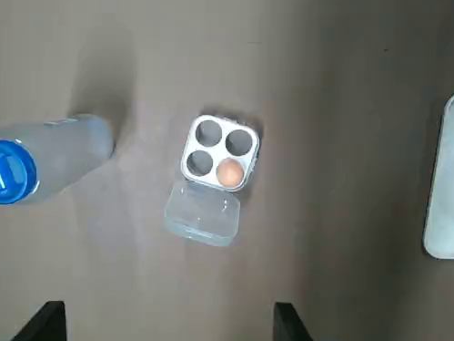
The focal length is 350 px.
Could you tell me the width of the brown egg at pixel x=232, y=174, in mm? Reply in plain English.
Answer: 39 mm, roughly.
